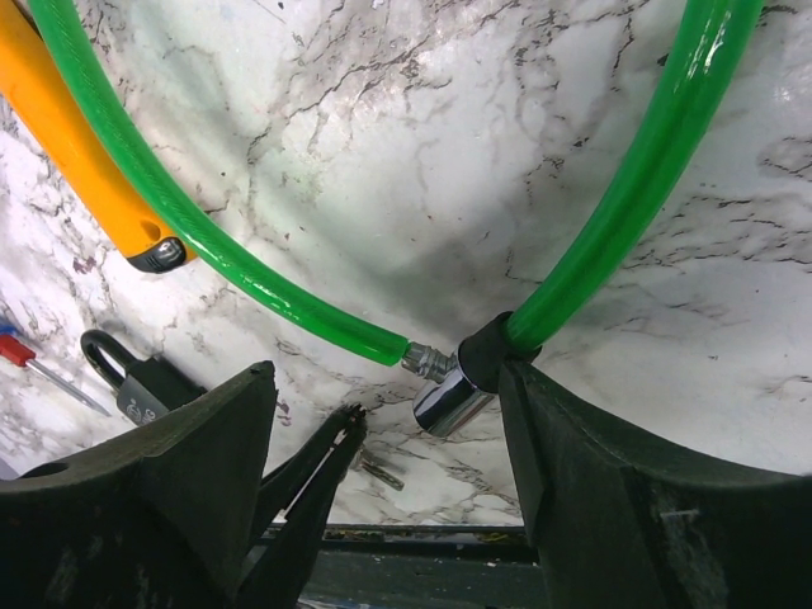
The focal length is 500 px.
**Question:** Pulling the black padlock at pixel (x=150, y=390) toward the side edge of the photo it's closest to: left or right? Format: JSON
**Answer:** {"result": "left"}

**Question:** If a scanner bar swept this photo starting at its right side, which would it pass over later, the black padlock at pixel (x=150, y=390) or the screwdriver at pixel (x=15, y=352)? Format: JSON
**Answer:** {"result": "the screwdriver"}

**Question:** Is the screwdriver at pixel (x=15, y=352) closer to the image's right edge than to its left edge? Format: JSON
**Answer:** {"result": "no"}

